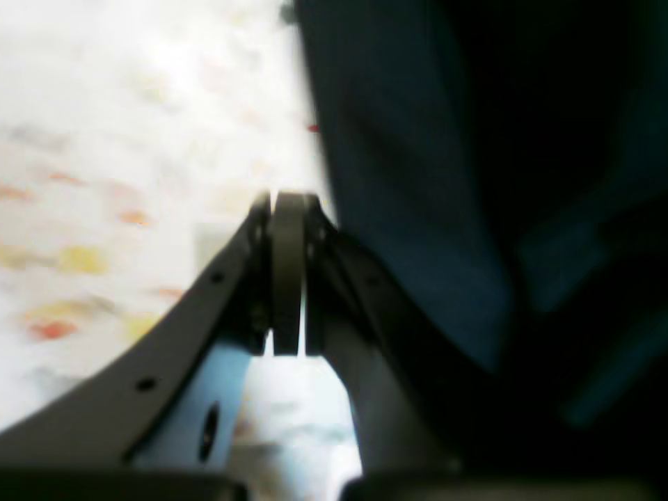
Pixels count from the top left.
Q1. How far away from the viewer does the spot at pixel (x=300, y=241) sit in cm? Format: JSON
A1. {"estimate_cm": 9.7}

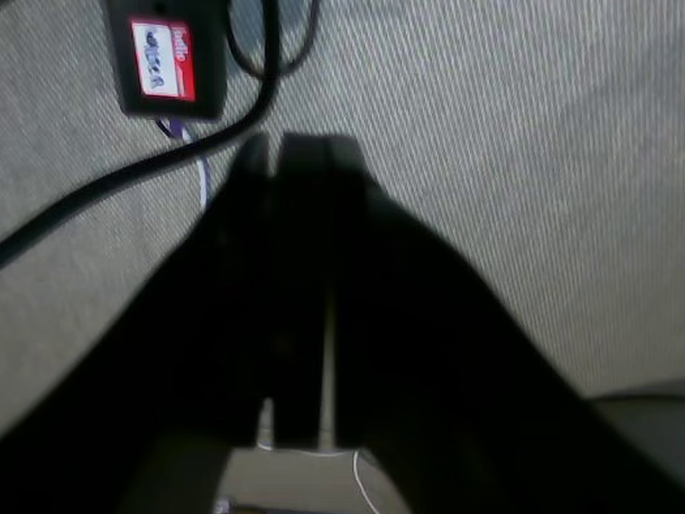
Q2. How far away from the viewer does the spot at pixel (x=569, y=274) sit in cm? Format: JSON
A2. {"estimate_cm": 92.1}

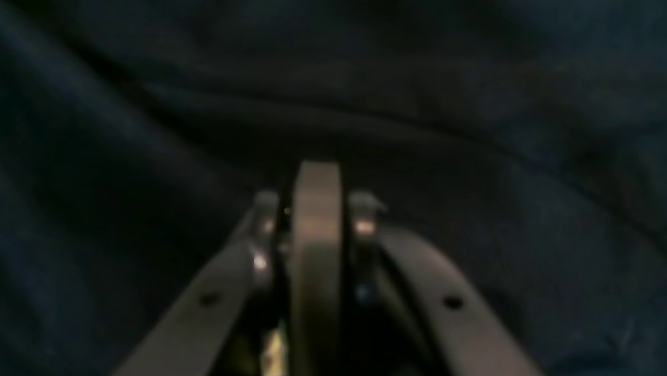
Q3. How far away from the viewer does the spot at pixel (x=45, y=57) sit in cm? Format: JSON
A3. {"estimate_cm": 18.2}

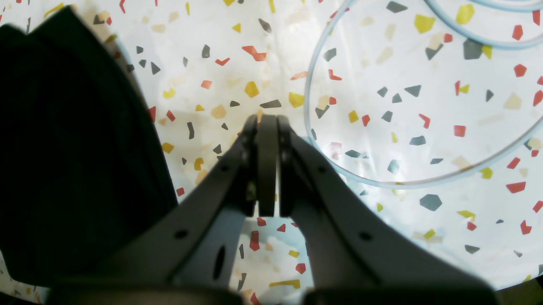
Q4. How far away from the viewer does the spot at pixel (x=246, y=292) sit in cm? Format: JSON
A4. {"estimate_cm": 22.9}

